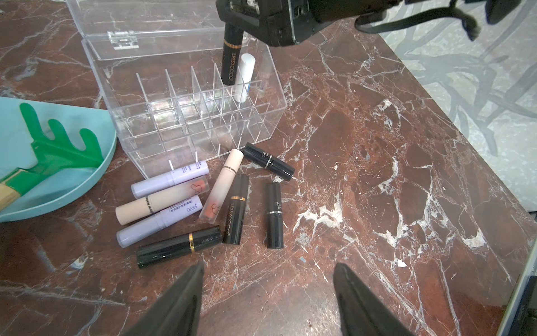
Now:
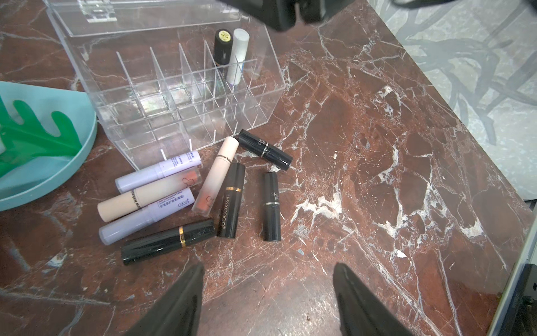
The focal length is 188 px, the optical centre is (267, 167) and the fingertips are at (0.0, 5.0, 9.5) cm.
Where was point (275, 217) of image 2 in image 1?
[278, 226]
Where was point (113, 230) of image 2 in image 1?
[128, 234]
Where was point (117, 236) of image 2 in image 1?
[132, 239]
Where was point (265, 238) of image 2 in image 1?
[268, 246]
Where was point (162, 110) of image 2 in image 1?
[173, 124]
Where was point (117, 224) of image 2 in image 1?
[133, 228]
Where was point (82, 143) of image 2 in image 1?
[103, 156]
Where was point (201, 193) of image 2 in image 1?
[208, 201]
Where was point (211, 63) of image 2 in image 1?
[219, 82]
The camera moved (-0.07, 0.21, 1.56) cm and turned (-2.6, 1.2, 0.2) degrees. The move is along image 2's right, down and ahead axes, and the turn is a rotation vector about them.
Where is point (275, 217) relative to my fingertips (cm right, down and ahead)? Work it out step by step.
In image 1: (278, 226)
Lens distortion: small
With the camera's turn undone = (278, 226) rotated by (2.6, -1.2, -0.2) degrees = (274, 217)
Disparity in x = 274 - 275 = -1 px, too small to triangulate
Estimated depth: about 21.4 cm
Right of the camera: about 0.9 cm
Down from the camera: about 5.4 cm
Offset = (right, down, depth) - fingertips = (0.9, 5.4, 21.4) - (0.0, 5.0, 9.5) = (0.9, 0.4, 11.9) cm
Between the fingers? no
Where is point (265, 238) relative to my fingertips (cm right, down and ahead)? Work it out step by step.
In image 1: (268, 246)
Lens distortion: small
With the camera's turn undone = (268, 246) rotated by (2.6, -1.2, -0.2) degrees = (264, 236)
Disparity in y = 236 - 238 = -2 px, too small to triangulate
Estimated depth: about 20.8 cm
Right of the camera: about -0.2 cm
Down from the camera: about 7.4 cm
Offset = (right, down, depth) - fingertips = (-0.2, 7.4, 20.8) - (0.0, 5.0, 9.5) = (-0.2, 2.4, 11.3) cm
Between the fingers? no
